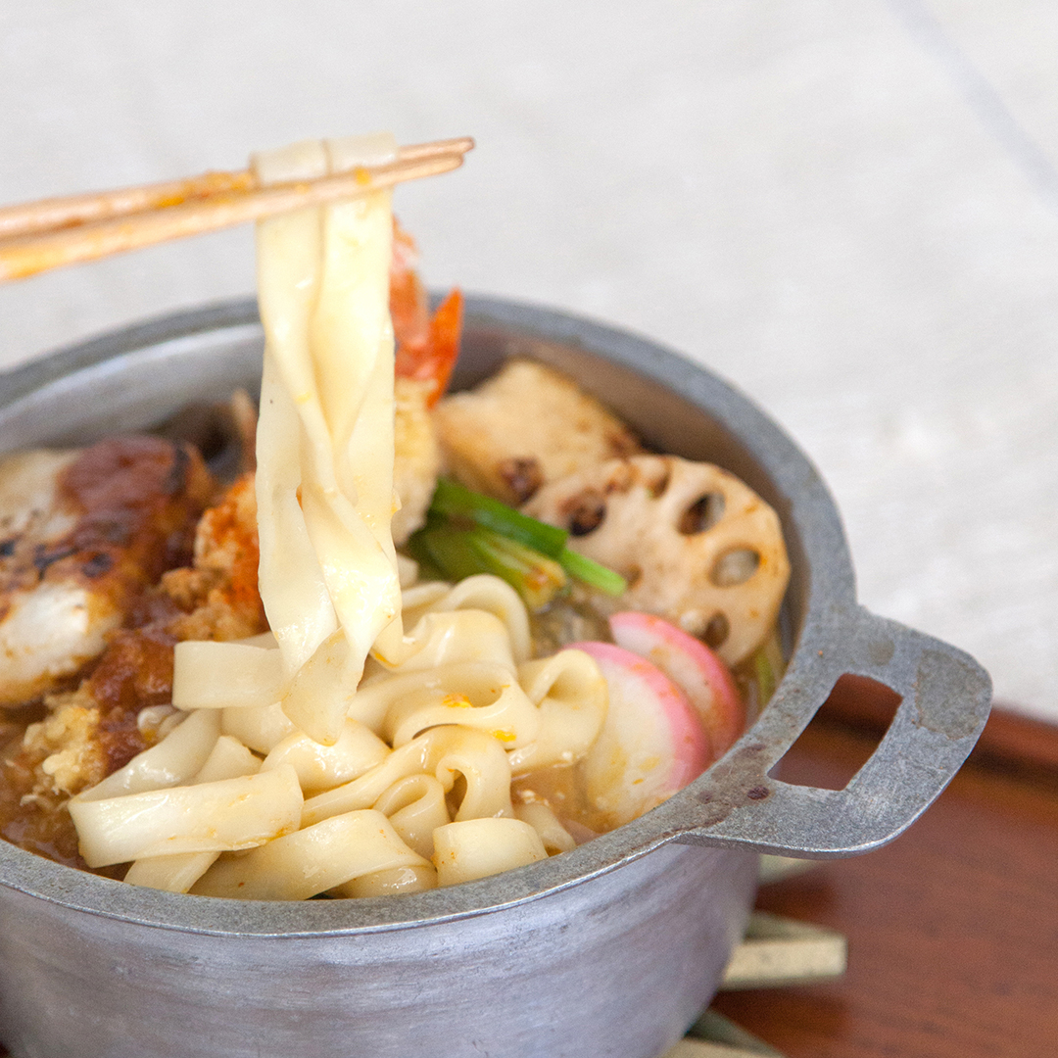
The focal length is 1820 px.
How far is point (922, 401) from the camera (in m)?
0.561
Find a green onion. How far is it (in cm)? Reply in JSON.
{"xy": [502, 547], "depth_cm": 39.3}
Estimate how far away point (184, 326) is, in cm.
42.0
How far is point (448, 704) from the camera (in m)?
0.340
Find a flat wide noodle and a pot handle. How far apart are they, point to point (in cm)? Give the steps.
Flat wide noodle: at (326, 428), depth ≈ 31.6 cm
Pot handle: at (881, 779), depth ≈ 31.5 cm
Difference across the image ≈ 11.4 cm
Depth difference = 31.6 - 31.5 = 0.1 cm
Total distance = √(difference across the image² + depth difference²) = √(11.4² + 0.1²) = 11.4 cm
